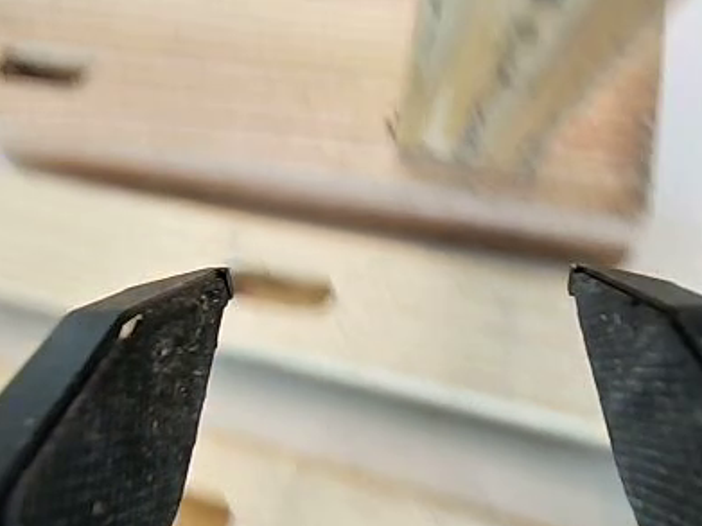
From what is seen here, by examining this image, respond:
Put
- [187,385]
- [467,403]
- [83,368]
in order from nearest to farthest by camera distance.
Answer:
[83,368], [187,385], [467,403]

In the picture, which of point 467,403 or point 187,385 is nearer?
point 187,385

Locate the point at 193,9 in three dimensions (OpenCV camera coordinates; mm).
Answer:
(-52, -84, 182)

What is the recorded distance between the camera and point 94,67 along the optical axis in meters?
0.17

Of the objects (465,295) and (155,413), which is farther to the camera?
(465,295)

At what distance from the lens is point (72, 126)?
164 millimetres

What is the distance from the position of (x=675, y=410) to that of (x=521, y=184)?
0.245 ft

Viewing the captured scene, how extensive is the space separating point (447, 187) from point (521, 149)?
2.1 cm

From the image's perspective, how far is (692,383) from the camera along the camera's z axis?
0.06 meters

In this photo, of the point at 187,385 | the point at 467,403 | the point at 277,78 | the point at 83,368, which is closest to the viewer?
the point at 83,368

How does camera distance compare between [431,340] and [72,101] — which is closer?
[431,340]

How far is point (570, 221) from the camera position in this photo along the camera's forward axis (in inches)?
4.97

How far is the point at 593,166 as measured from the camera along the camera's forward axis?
0.13 m

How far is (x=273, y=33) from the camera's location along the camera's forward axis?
172 mm

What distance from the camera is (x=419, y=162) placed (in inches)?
5.47

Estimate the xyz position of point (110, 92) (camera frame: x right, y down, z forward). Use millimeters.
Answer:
(-72, -52, 168)

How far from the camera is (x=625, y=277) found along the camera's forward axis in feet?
0.28

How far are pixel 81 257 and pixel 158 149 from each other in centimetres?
3.6

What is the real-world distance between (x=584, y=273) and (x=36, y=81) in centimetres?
17.3

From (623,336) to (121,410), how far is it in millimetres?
69

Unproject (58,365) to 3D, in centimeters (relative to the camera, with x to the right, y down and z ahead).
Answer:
(-3.3, 1.2, 6.4)

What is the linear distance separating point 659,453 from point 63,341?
0.245ft

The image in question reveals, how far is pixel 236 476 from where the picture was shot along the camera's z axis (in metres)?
0.13
